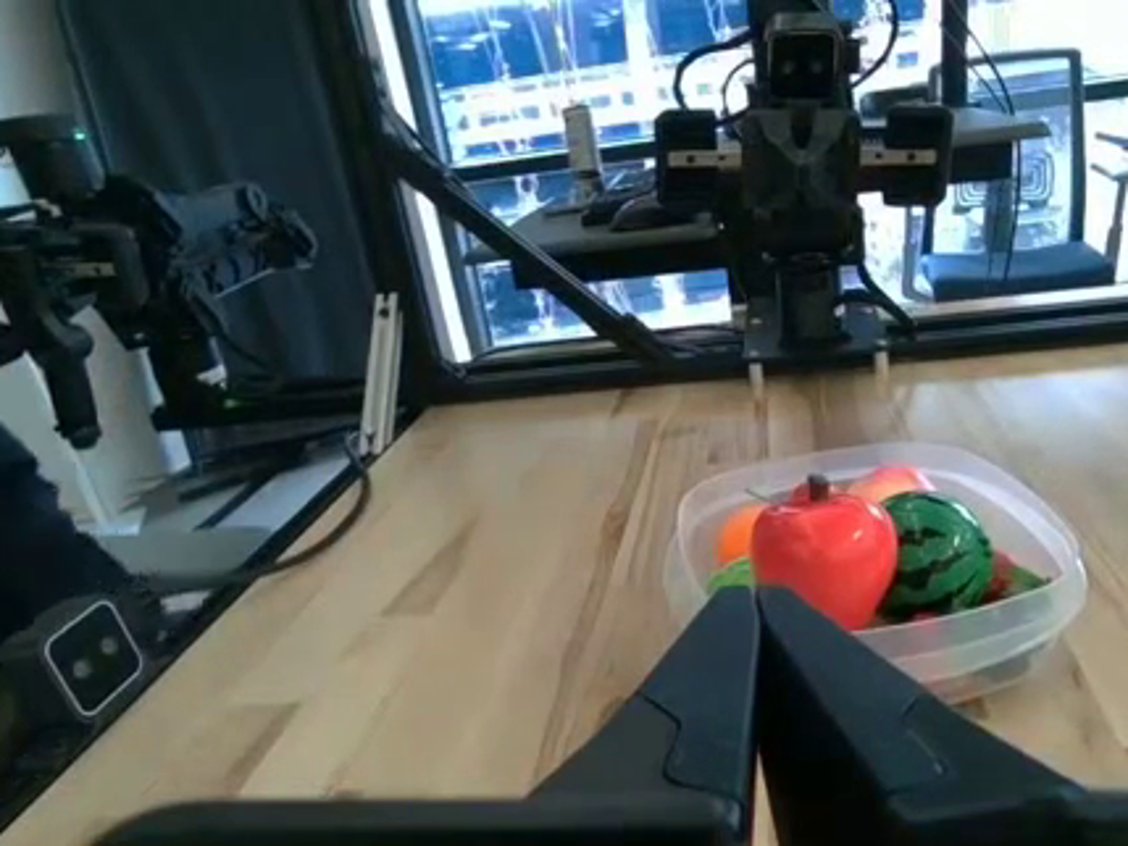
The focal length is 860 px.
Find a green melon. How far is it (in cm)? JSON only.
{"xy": [942, 576], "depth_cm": 34.5}
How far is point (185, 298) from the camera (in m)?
0.807
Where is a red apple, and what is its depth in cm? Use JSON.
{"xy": [826, 539], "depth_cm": 32.4}
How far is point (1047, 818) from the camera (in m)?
0.037
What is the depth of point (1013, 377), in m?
0.690
